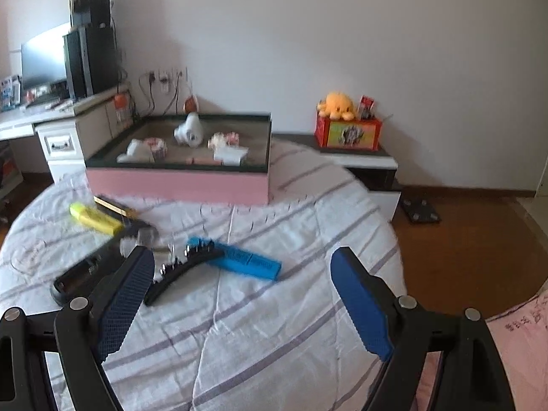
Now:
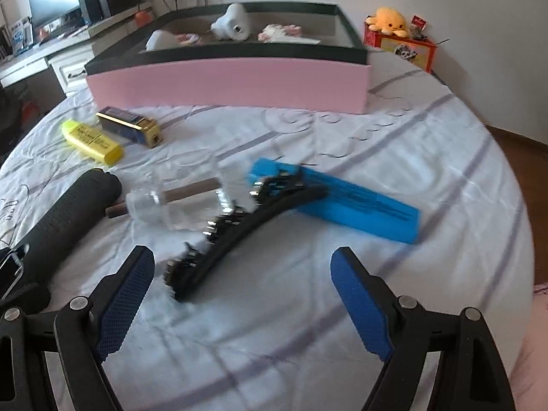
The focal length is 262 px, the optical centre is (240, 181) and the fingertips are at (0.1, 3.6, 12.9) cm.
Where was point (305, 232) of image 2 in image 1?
[213, 274]
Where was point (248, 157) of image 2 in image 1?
[188, 235]
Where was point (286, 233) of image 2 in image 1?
[203, 275]
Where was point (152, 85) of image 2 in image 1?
[131, 183]
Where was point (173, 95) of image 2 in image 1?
[144, 190]
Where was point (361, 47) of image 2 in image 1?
[266, 163]
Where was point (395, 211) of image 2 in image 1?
[264, 263]
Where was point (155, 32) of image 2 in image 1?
[133, 141]
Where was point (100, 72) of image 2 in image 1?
[96, 168]
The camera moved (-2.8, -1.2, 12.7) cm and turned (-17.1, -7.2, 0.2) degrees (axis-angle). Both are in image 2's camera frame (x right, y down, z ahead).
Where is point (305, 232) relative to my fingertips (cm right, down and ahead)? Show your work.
Match in image 1: (213, 274)
Lens distortion: too large to triangulate
Depth ~ 13.2 cm
Right of the camera = (x - centre x) * depth / focal length = (305 - 240) * 13.2 / 262 = 3.3 cm
Down from the camera = (y - centre y) * depth / focal length = (232 - 181) * 13.2 / 262 = 2.6 cm
From the fingertips = (right, down, depth) - fingertips = (3.3, 2.6, 13.2) - (0.1, 3.6, 12.9) = (3.2, -1.0, 0.3) cm
Between the fingers? maybe
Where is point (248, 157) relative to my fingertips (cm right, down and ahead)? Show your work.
Match in image 1: (188, 235)
Lens distortion: too large to triangulate
Depth ~ 17.6 cm
Right of the camera = (x - centre x) * depth / focal length = (248 - 240) * 17.6 / 262 = 0.5 cm
Down from the camera = (y - centre y) * depth / focal length = (157 - 181) * 17.6 / 262 = -1.6 cm
From the fingertips = (right, down, depth) - fingertips = (0.5, -1.6, 17.6) - (0.1, 3.6, 12.9) = (0.4, -5.2, 4.7) cm
Between the fingers? no
